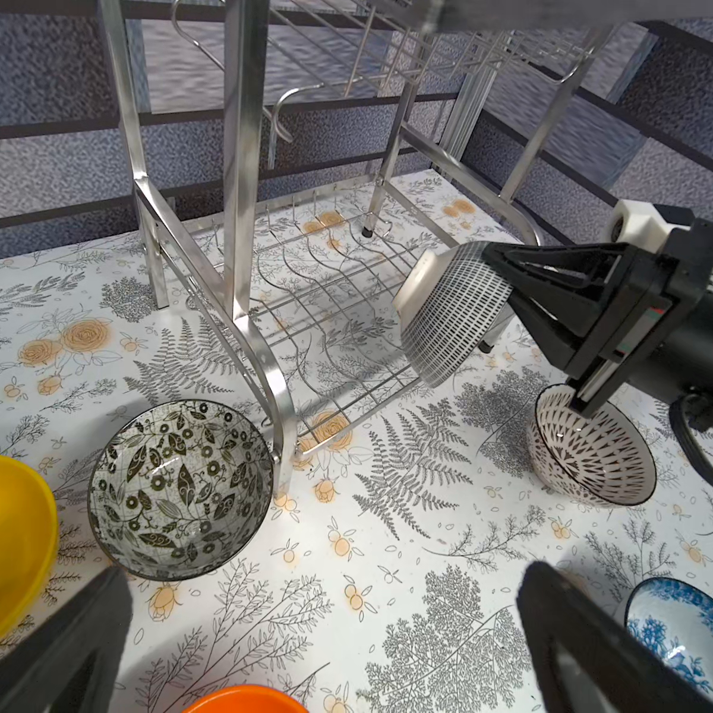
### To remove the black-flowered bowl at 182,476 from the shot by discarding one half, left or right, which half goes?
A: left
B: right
A: left

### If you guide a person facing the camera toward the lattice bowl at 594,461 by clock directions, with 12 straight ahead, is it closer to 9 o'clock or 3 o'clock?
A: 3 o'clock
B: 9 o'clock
B: 9 o'clock

